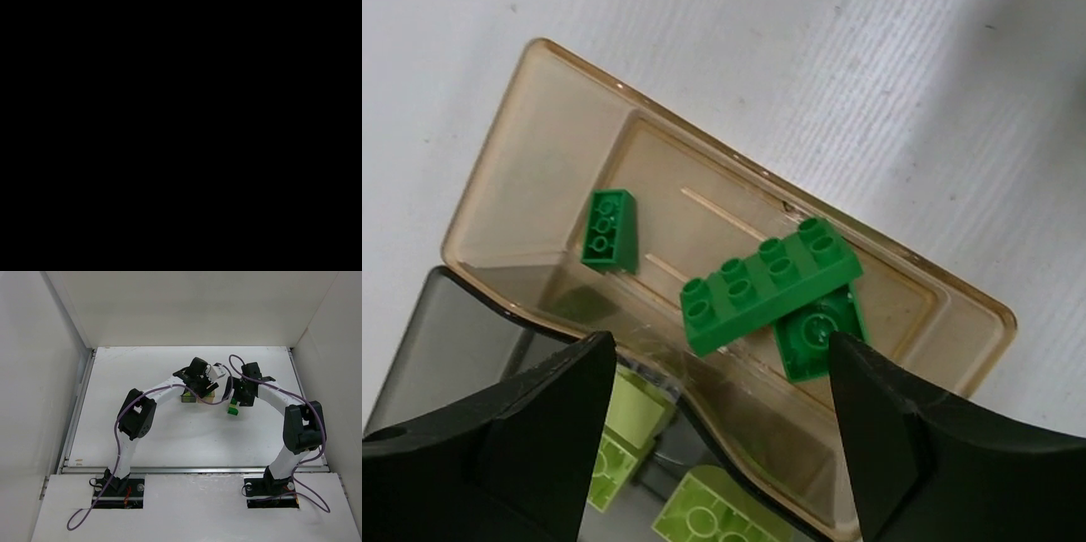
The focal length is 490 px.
Query: State the lateral offset of the pale legos at 715,532 with respect to the gripper tips. Use mm. Just the number. Positive means right.
Result: -3
Query: Relative to my fingertips, how far to the side is the amber container at 501,206, in mm? Just the number. Count right as positive.
Result: -76
Query: How far is the grey container at 420,344 from the end of the gripper fingers, in mm? Just the number.
Result: 110
Query: Compute the distance along the gripper's forward axis from the finger tips to the amber container at 501,206. Use mm. Just the number.
Result: 48
Query: Please tell me the depth of the pale legos at 715,532 as seen from the camera. Use mm. Just the number.
Result: 193
